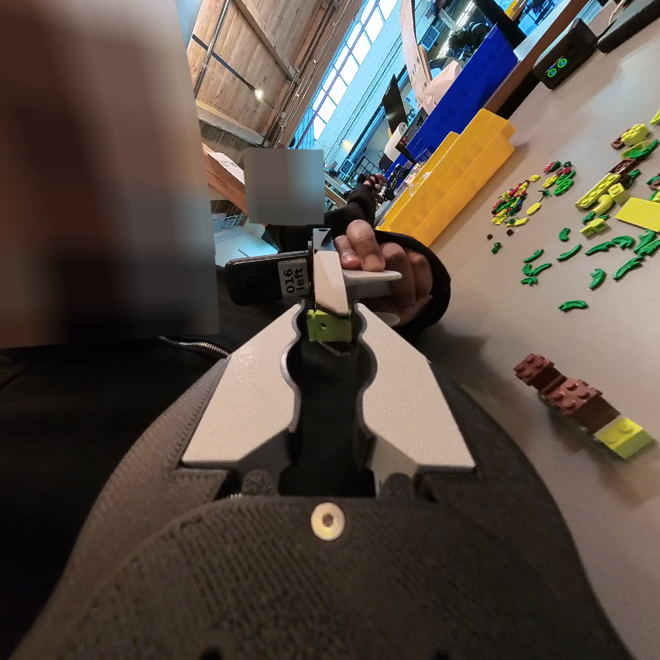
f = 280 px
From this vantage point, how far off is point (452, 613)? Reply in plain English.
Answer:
It's about 0.040 metres away.
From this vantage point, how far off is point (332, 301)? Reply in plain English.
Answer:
Estimated at 0.145 metres.
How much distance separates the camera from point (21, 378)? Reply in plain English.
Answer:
Depth: 0.222 metres.
